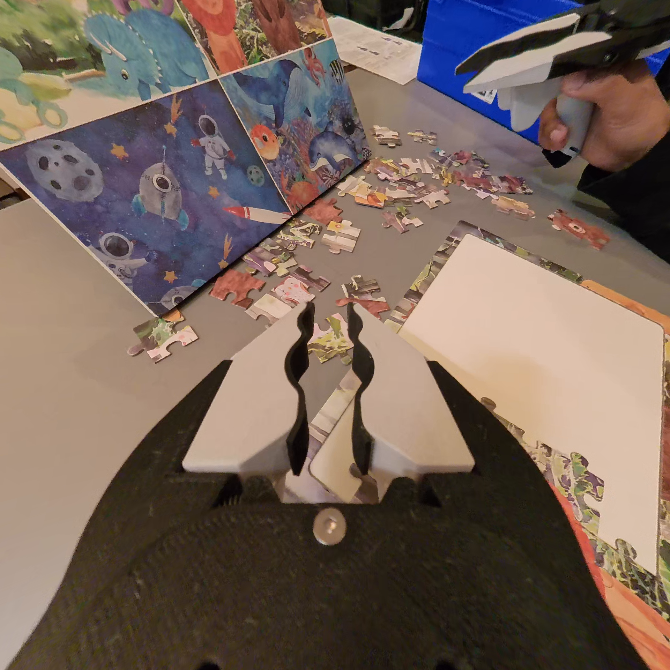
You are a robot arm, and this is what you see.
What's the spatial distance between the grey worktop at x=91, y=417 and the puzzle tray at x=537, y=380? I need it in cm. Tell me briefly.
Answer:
About 29.9 centimetres.
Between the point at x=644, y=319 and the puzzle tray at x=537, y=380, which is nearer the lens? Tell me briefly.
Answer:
The puzzle tray at x=537, y=380 is closest.
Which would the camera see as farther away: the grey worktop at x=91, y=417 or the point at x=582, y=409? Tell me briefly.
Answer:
The point at x=582, y=409, it's more distant.
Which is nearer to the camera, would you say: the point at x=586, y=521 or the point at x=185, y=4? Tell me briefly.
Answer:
The point at x=586, y=521 is closer.
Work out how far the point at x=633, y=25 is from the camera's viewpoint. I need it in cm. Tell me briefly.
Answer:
It's 21.3 centimetres away.
